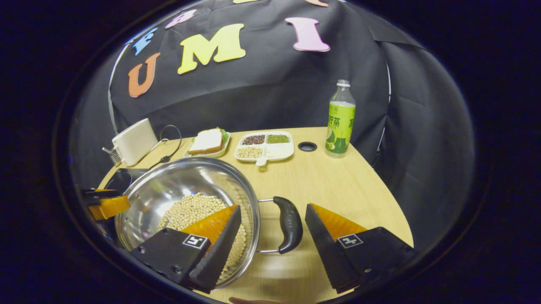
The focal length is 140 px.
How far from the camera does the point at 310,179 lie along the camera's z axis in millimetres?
265

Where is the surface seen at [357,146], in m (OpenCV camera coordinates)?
(0.475, -0.055, 0.646)

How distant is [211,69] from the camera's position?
0.47m

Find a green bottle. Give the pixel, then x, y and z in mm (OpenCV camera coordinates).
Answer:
[340, 120], at (147, -84, 255)

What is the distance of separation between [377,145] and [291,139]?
60.0 centimetres

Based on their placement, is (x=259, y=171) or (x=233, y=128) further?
(x=233, y=128)

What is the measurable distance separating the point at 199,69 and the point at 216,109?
0.27 metres

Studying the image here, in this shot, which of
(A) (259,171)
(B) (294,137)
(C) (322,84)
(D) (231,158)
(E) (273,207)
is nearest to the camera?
(E) (273,207)

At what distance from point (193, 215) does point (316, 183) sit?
240mm

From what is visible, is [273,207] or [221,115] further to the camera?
[221,115]

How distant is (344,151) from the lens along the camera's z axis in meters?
0.30

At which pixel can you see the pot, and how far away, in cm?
(169,185), 22.2 cm

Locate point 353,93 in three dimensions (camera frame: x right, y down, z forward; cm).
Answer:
(38.9, -33.2, 49.7)

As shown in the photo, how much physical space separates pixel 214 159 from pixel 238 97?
44.5 cm

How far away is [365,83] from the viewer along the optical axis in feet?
1.48

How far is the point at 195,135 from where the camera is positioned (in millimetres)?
640

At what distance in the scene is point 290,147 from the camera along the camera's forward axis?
0.35m

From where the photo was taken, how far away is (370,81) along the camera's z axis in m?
0.43

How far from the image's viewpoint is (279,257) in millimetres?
133
